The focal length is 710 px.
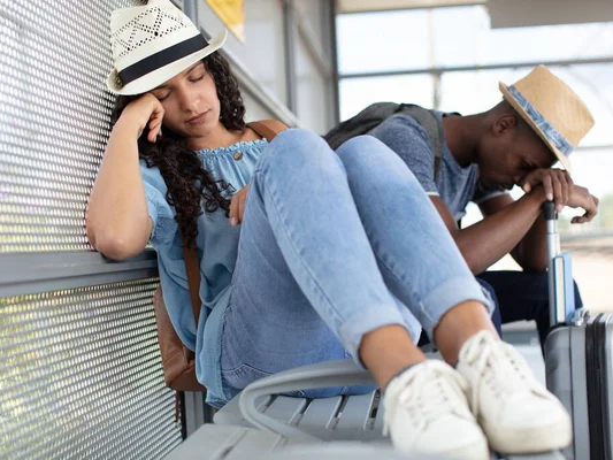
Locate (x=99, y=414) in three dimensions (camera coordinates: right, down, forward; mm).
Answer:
(-429, 383, 1475)

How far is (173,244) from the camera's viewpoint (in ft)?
5.22

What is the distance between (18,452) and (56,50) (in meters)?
0.75

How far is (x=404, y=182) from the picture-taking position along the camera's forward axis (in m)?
1.12

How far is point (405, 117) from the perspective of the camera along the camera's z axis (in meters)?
2.15

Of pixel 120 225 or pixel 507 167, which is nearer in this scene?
pixel 120 225

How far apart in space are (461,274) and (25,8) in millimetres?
887

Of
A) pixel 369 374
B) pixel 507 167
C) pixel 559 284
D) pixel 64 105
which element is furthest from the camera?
pixel 507 167

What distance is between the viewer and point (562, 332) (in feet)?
5.11

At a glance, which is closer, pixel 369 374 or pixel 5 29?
pixel 369 374

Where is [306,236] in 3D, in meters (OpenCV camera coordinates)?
(0.00, 0.01, 1.01)

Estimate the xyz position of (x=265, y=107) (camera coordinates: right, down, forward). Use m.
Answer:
(-0.19, -0.56, 3.26)

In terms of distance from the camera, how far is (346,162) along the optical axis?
1.19 metres

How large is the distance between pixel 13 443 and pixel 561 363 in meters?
1.09

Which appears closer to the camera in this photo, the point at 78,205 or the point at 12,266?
the point at 12,266

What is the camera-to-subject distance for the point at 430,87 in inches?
226

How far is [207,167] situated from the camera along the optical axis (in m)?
1.71

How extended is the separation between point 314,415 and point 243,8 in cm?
231

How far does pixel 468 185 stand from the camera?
2.42 metres

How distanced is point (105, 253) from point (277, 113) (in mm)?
2170

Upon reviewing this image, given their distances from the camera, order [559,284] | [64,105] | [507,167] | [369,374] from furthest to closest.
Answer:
[507,167], [559,284], [64,105], [369,374]

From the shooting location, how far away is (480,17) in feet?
19.0

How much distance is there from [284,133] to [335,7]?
4.99 metres
